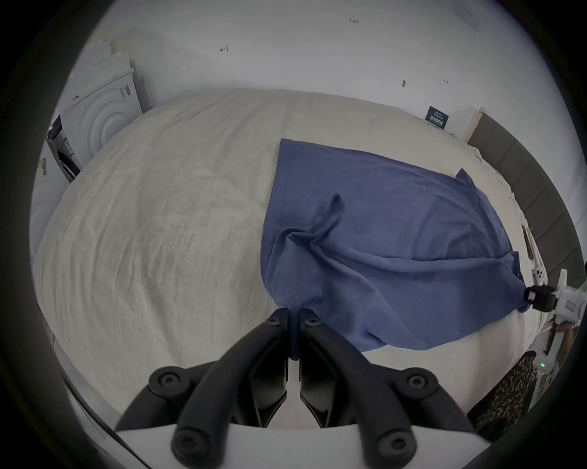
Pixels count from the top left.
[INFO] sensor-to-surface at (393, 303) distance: 0.160 meters
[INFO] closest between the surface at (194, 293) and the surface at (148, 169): the surface at (194, 293)
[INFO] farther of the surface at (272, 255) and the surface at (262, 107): the surface at (262, 107)
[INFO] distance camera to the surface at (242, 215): 0.212 meters
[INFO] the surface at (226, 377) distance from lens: 0.044 meters
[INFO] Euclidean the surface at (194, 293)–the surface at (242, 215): 0.111 meters
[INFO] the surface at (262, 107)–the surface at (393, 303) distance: 0.588 meters
